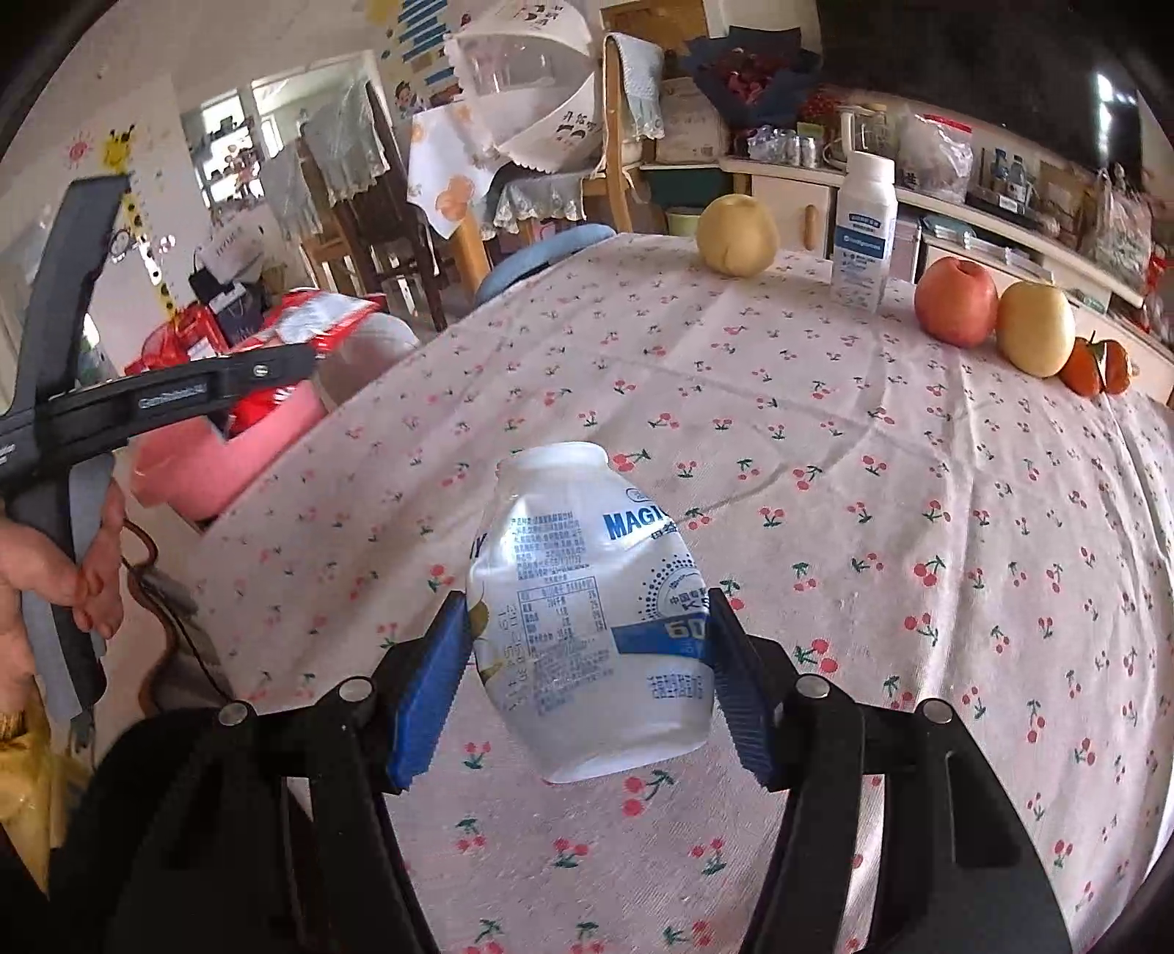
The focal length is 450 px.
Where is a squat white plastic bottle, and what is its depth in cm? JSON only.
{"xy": [588, 624], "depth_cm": 9.3}
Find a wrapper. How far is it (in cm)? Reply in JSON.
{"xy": [323, 323], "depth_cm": 18.7}
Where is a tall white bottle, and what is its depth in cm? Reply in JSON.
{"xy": [864, 235], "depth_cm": 26.3}
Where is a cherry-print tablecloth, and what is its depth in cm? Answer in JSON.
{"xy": [881, 470], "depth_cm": 19.1}
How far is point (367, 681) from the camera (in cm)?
7.3
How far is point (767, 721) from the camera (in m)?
0.067
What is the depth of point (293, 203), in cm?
117.8
